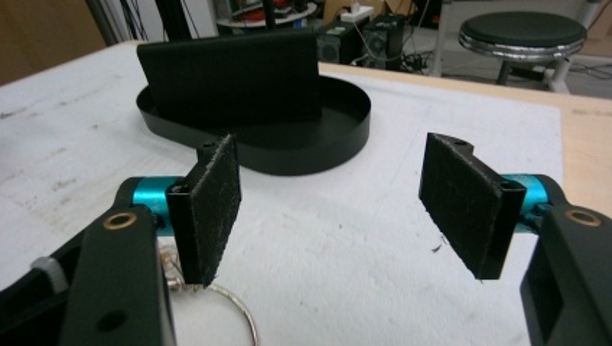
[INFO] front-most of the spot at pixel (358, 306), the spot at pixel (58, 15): The spot at pixel (358, 306).
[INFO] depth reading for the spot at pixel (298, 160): 273 mm.
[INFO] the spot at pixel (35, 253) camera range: 241 mm.
